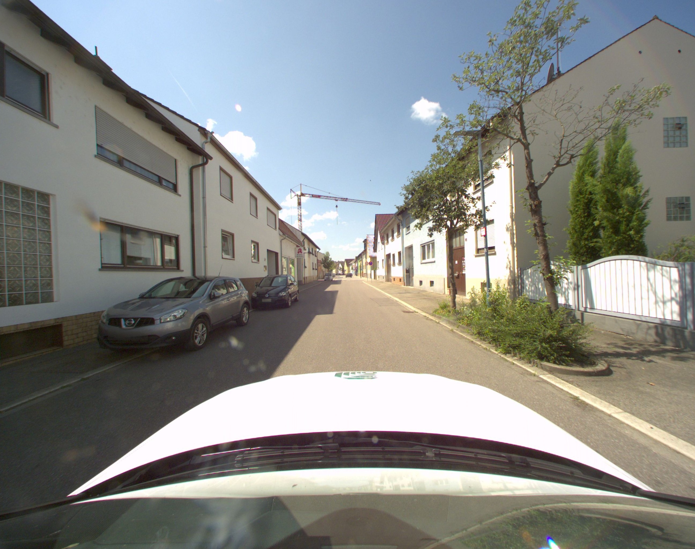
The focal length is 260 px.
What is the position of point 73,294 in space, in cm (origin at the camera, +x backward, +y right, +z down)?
(-581, -624, 47)

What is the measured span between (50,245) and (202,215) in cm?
546

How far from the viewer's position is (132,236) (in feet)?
33.5

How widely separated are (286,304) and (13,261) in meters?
8.14

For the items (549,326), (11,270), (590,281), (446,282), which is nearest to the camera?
(549,326)

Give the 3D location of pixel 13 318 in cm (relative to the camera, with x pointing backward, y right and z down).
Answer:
(-478, -622, 83)

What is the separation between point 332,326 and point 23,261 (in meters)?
6.50

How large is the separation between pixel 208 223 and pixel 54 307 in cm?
636

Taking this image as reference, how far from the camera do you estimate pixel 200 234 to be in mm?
10550

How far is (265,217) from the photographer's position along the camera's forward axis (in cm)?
1958

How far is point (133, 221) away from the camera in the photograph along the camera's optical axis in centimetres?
760

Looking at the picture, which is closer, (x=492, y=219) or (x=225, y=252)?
(x=492, y=219)

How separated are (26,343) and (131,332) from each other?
2256 mm

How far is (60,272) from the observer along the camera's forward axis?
5604 millimetres

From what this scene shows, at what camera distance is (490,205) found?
859cm

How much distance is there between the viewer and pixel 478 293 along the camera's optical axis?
6.37m

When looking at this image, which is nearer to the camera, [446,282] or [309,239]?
[446,282]

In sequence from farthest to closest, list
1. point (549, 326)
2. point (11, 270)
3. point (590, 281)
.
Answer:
point (590, 281)
point (11, 270)
point (549, 326)

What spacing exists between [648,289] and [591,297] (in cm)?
121

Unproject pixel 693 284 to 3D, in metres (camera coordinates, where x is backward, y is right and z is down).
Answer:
(-4.24, 5.57, 0.19)

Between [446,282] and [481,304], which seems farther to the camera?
[446,282]

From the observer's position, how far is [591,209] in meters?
7.33

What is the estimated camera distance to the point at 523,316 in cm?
461
